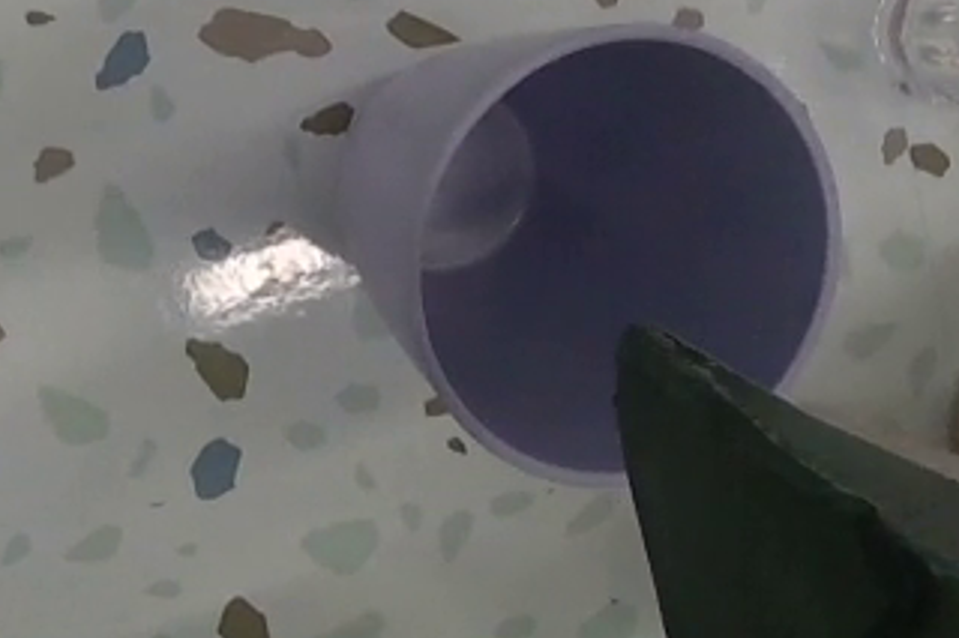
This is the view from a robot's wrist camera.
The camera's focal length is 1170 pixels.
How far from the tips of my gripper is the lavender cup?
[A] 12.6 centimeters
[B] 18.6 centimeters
A
